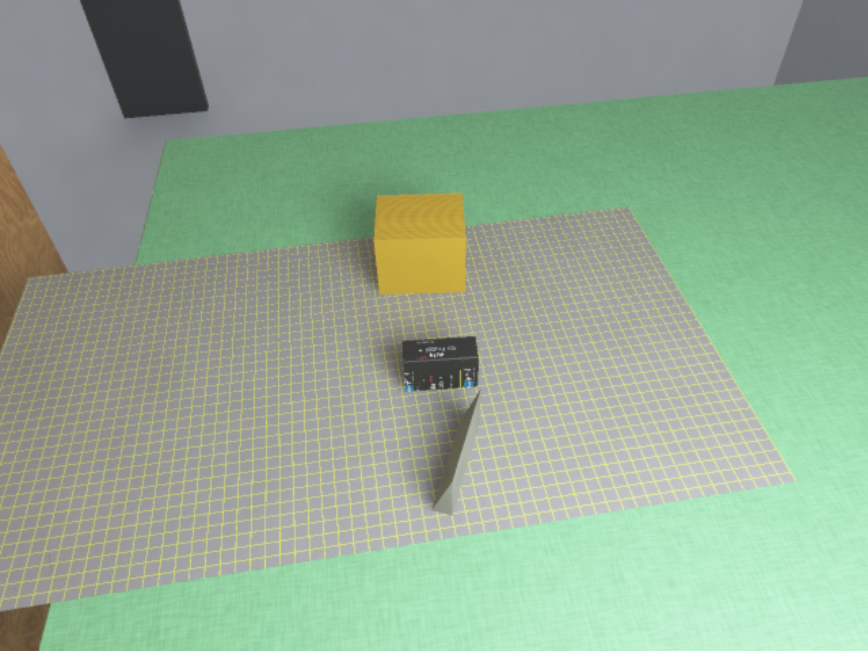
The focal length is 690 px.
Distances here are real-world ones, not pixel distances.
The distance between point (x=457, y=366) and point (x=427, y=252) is 0.129 m.
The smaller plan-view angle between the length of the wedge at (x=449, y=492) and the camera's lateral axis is 74°.
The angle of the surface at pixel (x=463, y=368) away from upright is 0°.
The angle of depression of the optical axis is 46°.
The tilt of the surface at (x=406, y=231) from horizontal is 0°.
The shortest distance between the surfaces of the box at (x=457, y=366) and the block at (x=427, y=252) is 0.099 m.
